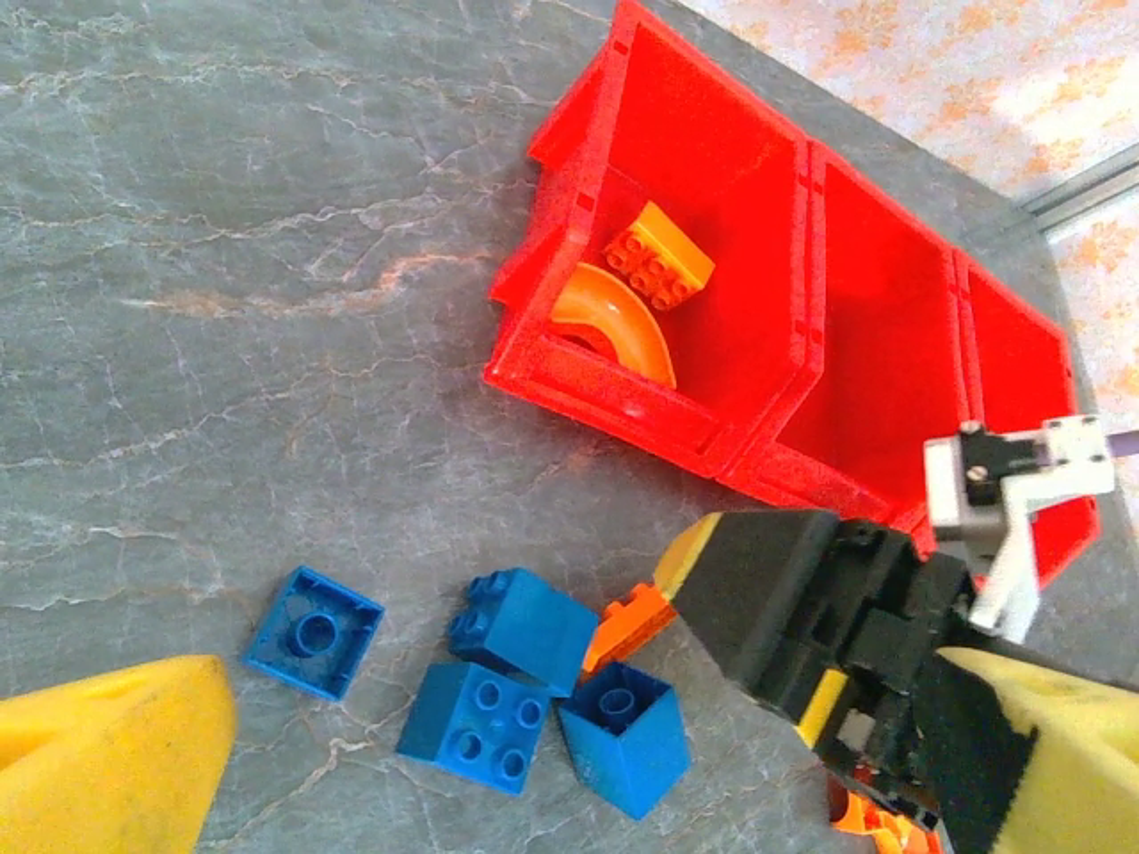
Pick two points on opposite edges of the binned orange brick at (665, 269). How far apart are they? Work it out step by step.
Actual span ~ 4.7 cm
Endpoints: (625, 229), (692, 296)
Span in pixels = sqrt((692 - 625)**2 + (296 - 229)**2) = 95 px
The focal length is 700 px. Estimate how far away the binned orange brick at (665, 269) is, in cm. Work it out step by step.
Distance from the camera = focal length * actual span / span in pixels = 700 * 4.7 / 95 = 34.6 cm
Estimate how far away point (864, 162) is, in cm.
55.2
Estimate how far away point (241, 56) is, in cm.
29.0
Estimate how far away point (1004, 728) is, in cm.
7.3
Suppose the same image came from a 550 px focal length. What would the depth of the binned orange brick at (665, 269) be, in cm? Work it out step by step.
Distance from the camera = focal length * actual span / span in pixels = 550 * 4.7 / 95 = 27.2 cm
